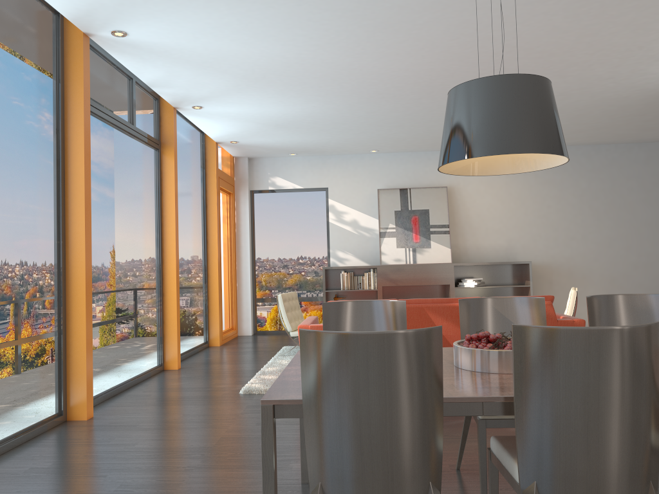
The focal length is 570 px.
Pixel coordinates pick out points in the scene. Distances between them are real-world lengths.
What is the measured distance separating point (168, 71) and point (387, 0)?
244 centimetres

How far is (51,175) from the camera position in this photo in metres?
4.49

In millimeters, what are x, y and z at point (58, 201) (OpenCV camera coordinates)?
(-2169, -329, 4575)

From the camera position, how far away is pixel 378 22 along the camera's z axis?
15.2 feet

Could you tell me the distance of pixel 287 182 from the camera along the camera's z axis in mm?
10199

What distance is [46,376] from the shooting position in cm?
434

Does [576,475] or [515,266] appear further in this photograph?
[515,266]

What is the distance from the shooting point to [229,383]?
19.2 ft

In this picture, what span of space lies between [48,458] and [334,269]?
21.8 feet

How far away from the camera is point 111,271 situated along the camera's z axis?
18.1 ft

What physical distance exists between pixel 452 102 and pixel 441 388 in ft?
4.22

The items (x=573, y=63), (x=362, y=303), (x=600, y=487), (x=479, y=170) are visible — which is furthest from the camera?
(x=573, y=63)

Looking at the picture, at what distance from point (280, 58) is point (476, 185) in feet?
18.2

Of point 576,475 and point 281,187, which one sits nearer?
point 576,475

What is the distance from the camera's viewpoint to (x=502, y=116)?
233cm

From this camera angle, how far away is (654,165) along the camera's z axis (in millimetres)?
9821

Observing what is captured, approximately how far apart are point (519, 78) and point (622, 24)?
126 inches

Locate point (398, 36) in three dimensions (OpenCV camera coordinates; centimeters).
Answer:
(60, -178, 495)

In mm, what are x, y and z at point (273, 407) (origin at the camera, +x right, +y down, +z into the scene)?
(-196, 584, 2012)

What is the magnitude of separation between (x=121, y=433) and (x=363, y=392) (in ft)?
9.85

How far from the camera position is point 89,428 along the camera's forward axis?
430cm

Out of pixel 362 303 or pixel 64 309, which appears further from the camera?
pixel 64 309

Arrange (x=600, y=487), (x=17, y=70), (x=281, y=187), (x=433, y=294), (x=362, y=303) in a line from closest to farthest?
(x=600, y=487), (x=362, y=303), (x=17, y=70), (x=433, y=294), (x=281, y=187)
